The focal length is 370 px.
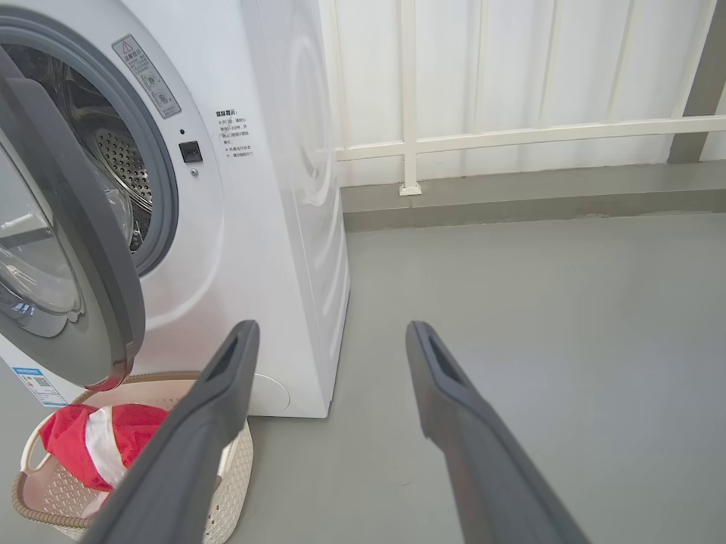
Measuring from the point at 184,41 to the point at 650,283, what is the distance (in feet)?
3.15

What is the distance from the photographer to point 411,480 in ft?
1.65

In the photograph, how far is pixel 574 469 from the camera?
1.652 feet

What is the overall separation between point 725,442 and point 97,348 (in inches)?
30.30

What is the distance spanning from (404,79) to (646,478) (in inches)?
38.20

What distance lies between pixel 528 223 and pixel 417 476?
0.86m

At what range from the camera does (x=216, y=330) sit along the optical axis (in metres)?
0.48

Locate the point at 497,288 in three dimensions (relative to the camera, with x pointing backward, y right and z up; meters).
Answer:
(-0.875, 0.302, -0.037)

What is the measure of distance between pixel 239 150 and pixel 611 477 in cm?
59.2

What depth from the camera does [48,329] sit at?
40.0 cm

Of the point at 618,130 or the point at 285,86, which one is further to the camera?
the point at 618,130

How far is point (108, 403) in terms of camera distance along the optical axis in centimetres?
51.9

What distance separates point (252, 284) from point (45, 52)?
32.0 cm

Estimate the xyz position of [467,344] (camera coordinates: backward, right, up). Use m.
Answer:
(-0.724, 0.196, -0.137)

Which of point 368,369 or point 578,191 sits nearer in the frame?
point 368,369

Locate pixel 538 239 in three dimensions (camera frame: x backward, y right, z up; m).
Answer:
(-1.053, 0.472, 0.089)

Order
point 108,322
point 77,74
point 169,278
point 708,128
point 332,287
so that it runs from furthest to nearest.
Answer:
1. point 708,128
2. point 332,287
3. point 169,278
4. point 77,74
5. point 108,322

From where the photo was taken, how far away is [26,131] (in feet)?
0.65

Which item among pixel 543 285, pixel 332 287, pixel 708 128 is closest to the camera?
pixel 332 287

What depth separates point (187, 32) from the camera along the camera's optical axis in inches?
11.97

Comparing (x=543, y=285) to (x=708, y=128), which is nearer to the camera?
(x=543, y=285)

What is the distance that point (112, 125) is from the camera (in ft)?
1.22

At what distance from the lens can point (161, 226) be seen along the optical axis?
0.42m
